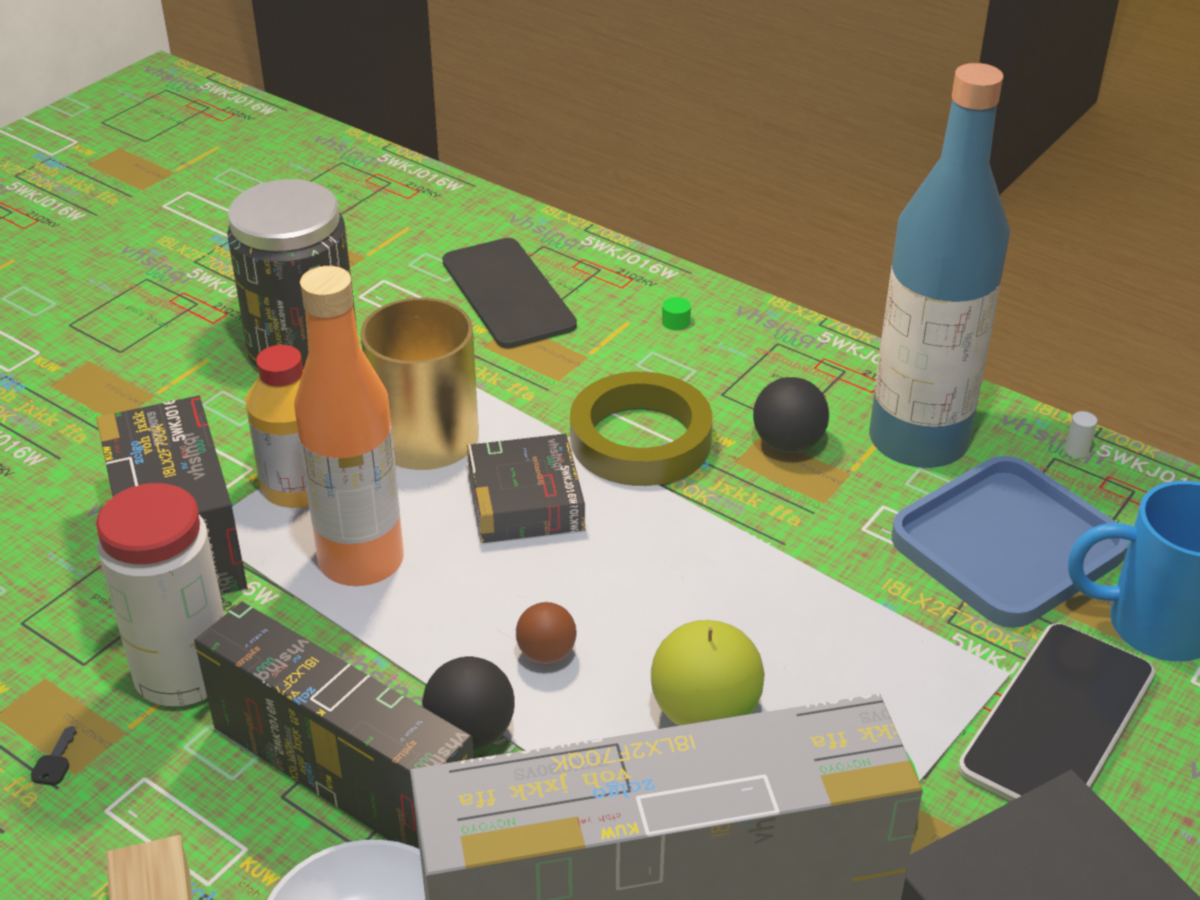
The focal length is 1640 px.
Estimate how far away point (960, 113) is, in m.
1.058
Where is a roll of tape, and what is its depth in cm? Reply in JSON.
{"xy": [637, 459], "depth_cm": 118.3}
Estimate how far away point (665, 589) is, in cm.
111.6
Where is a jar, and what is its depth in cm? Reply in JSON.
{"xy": [159, 587], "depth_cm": 96.5}
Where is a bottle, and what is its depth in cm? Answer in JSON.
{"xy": [277, 427], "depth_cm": 113.0}
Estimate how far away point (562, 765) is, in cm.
65.2
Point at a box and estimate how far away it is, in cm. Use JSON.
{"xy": [525, 488], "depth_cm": 115.4}
